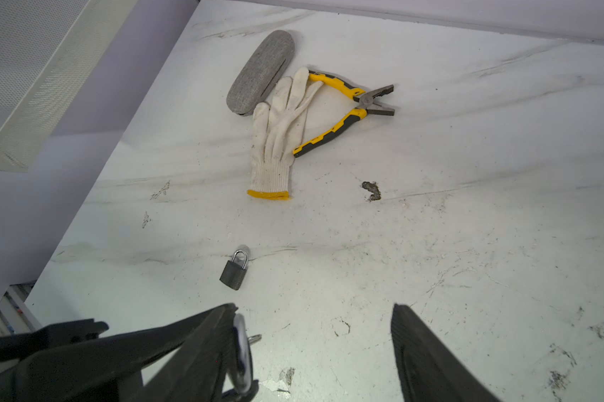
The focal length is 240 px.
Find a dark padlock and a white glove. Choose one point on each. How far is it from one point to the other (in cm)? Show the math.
Dark padlock: at (232, 275), depth ≈ 34.4 cm
White glove: at (278, 121), depth ≈ 38.6 cm
Offset in the image plane ≈ 22.5 cm
Depth offset = 38.6 - 34.4 = 4.2 cm
Straight-line distance = √(offset in the image plane² + depth offset²) = √(22.5² + 4.2²) = 22.9 cm
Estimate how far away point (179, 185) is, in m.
0.431
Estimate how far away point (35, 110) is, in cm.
31.6
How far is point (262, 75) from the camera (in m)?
0.402
